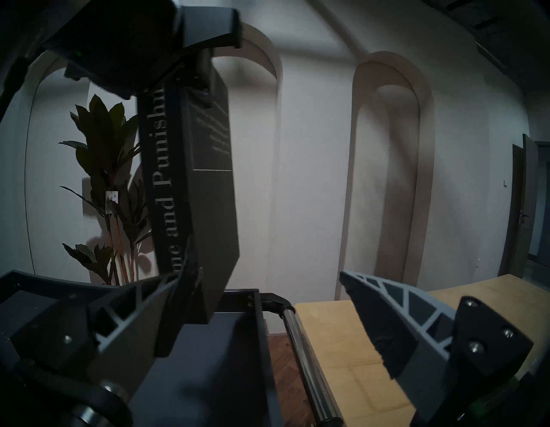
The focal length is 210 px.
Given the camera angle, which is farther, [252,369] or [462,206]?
[462,206]

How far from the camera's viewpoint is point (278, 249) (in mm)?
1441

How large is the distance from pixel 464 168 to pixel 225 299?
7.337 ft

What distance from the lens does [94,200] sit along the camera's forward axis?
1107mm

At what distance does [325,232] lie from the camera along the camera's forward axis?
147.3 centimetres

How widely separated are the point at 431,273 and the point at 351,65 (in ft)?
5.97

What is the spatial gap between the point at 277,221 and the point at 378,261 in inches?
41.56

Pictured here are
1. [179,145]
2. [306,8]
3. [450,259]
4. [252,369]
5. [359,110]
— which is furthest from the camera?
[450,259]

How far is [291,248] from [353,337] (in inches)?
38.32

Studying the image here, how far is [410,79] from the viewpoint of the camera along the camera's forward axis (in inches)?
62.00

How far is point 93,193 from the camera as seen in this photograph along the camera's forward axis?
110.2cm

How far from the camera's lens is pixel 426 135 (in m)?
1.60

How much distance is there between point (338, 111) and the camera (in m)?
1.37

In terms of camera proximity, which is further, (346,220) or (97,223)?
(346,220)

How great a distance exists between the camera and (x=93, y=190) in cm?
101.3

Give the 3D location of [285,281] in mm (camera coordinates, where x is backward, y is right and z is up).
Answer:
(-1482, 99, -492)

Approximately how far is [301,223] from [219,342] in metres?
1.13

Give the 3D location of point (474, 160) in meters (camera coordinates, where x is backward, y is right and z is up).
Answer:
(-1.613, 1.888, 0.488)

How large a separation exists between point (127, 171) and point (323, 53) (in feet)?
4.96

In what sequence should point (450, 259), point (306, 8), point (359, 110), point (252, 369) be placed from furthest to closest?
point (450, 259) → point (359, 110) → point (306, 8) → point (252, 369)

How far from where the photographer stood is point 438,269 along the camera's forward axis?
1.68m

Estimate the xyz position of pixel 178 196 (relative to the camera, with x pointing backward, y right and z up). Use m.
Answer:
(-0.168, -0.077, 0.014)

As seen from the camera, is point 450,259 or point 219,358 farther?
point 450,259
